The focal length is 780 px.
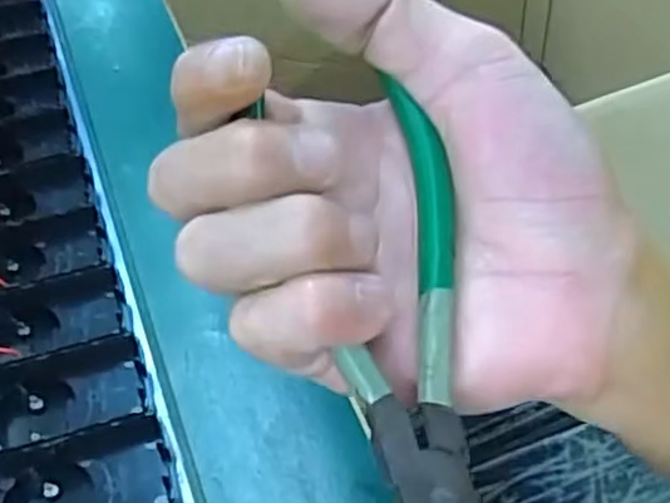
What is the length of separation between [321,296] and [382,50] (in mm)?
77

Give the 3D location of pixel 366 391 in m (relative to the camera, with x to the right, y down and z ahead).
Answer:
(0.008, 0.035, 0.192)

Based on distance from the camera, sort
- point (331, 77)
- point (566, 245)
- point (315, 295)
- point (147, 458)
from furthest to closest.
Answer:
point (331, 77) → point (147, 458) → point (566, 245) → point (315, 295)

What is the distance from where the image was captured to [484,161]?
20.6 centimetres

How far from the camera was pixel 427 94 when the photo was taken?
0.705ft

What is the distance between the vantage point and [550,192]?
7.99 inches

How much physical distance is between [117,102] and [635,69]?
2.607ft

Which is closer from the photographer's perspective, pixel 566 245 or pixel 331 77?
pixel 566 245

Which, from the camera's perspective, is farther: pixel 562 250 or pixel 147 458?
pixel 147 458

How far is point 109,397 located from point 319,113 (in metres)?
0.173

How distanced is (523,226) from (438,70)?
0.049m

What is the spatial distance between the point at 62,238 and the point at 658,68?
94.9 cm

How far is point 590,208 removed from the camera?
0.670 feet

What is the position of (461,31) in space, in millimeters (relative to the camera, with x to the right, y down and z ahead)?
(35, -61, 213)

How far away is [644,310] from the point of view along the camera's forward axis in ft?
0.712

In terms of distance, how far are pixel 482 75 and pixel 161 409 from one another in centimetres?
19.8

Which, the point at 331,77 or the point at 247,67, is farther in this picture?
the point at 331,77

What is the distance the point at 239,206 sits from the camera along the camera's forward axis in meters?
0.193

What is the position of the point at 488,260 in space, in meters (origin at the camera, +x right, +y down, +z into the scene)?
(0.041, 0.002, 0.208)

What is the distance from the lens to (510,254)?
0.207 meters

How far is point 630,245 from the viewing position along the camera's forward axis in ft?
0.687

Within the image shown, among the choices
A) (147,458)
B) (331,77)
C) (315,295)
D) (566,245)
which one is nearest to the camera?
(315,295)

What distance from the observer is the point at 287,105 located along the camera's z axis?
229 millimetres
